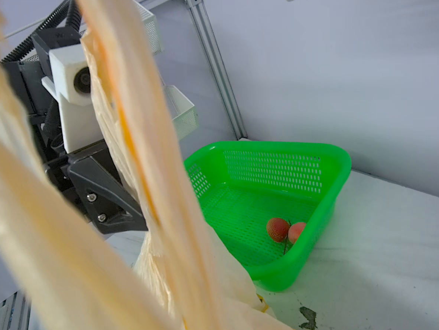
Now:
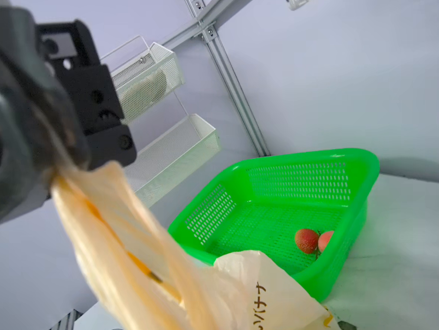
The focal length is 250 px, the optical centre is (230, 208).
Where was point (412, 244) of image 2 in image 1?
[371, 240]
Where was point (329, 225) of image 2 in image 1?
[301, 216]
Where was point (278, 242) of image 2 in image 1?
[250, 227]
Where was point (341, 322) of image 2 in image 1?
[302, 308]
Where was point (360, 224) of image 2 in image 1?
[327, 218]
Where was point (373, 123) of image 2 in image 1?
[349, 120]
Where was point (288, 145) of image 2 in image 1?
[265, 129]
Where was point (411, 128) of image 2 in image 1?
[382, 130]
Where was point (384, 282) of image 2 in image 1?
[344, 273]
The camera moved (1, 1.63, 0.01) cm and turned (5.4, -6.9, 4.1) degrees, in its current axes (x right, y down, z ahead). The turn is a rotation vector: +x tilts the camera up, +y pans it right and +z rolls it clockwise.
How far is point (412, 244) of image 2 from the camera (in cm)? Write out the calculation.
Same point in image 1: (371, 240)
Lens distortion: small
Corrected for the turn = (371, 240) rotated by (-5.4, 6.9, -4.1) degrees = (420, 256)
Shift in y = 256 - 244 = 12 px
Pixels from centre = 256 - 208 = 48 px
Depth = (focal length * move down - pixels from centre * move ahead) / shift = (250 * 1.63 - 48 * 0.01) / 12 = (407.5 - 0.48) / 12 = 407.02 / 12 = 33.9 cm
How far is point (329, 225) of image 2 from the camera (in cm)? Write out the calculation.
Same point in image 1: (301, 216)
Lens distortion: small
Corrected for the turn = (301, 216) rotated by (-5.4, 6.9, -4.1) degrees = (337, 234)
Shift in y = 234 - 225 = 9 px, too small to triangulate
Depth ≈ 44.3 cm
